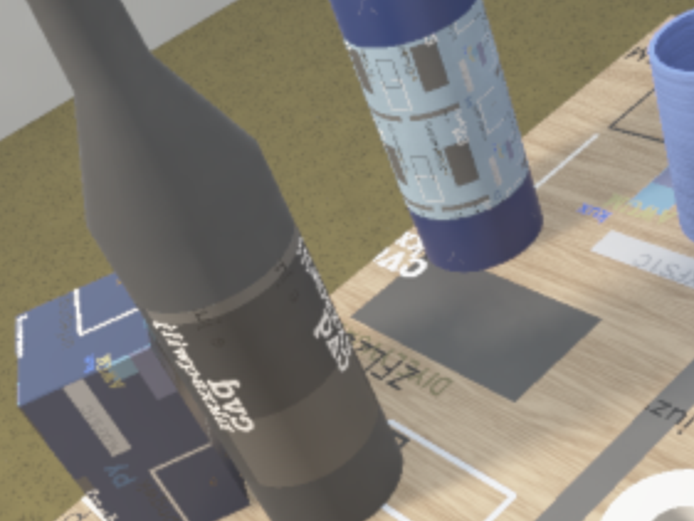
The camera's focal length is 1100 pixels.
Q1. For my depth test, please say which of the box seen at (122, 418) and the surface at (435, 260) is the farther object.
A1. surface at (435, 260)

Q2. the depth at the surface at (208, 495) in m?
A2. 0.550

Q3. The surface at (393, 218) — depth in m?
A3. 2.256

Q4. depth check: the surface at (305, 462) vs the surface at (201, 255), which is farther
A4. surface at (305, 462)

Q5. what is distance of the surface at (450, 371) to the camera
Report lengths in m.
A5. 0.589

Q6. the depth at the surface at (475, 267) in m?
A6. 0.648

